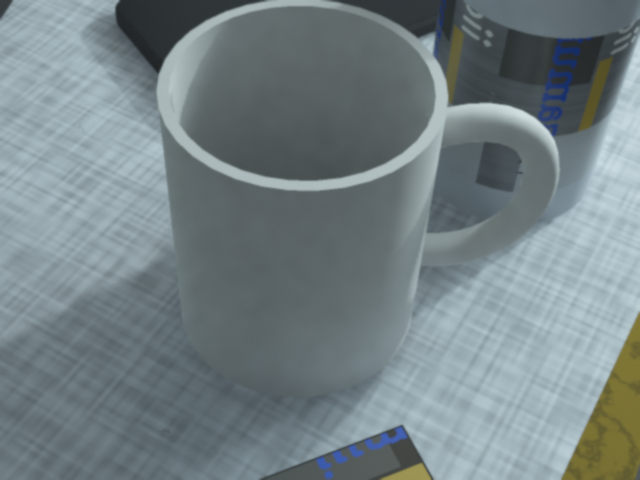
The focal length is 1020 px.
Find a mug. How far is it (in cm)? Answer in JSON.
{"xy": [323, 245], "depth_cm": 24.3}
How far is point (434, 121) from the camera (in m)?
0.245
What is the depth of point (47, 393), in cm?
29.1
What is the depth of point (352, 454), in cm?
19.9
